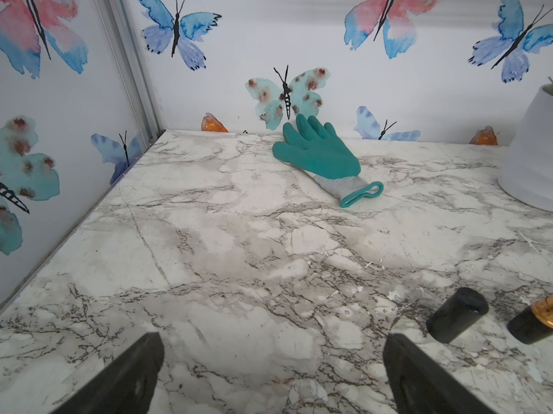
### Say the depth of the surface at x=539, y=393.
16.1 cm

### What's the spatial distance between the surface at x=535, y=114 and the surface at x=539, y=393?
27.0 cm

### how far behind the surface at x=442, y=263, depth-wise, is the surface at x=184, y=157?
13.7 cm

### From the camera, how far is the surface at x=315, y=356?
17.5 cm

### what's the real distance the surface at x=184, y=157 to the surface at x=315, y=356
32.3 cm

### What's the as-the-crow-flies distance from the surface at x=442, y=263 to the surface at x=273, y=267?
17.1 cm

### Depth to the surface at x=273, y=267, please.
23.0 cm

